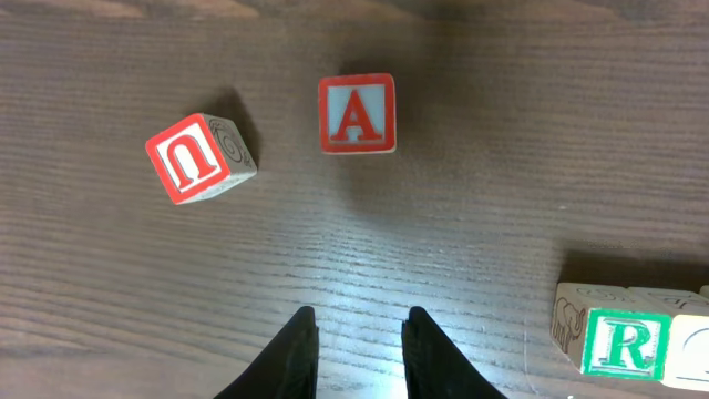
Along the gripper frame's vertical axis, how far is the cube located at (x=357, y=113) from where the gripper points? Up by 1.6 inches
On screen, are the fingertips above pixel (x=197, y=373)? Yes
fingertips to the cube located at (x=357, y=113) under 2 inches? No
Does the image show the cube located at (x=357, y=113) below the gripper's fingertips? No
